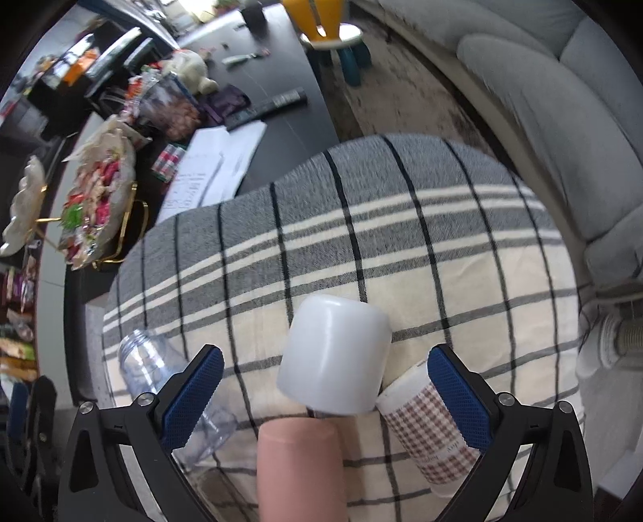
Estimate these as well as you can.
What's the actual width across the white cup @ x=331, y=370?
about 6 centimetres
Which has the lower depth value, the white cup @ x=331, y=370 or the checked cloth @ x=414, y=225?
the white cup
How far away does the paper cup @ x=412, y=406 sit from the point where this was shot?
about 13 centimetres
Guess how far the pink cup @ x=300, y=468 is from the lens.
about 12 centimetres
